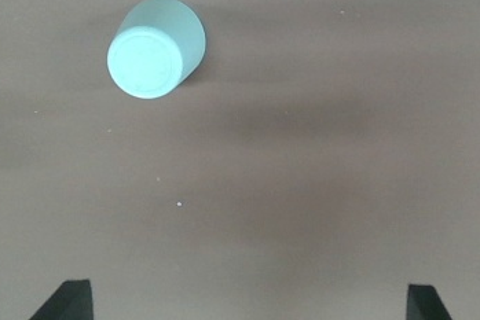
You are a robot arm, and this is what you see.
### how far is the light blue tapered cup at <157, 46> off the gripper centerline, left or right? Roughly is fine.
Left 9 centimeters.

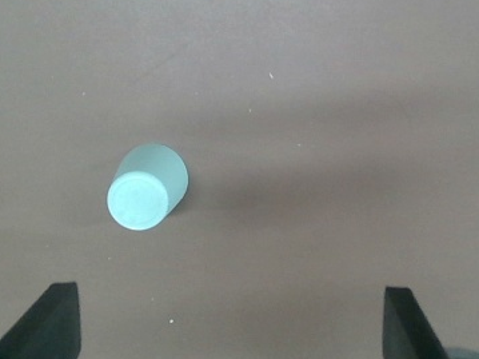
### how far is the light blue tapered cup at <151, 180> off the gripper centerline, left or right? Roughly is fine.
Left 10 centimeters.

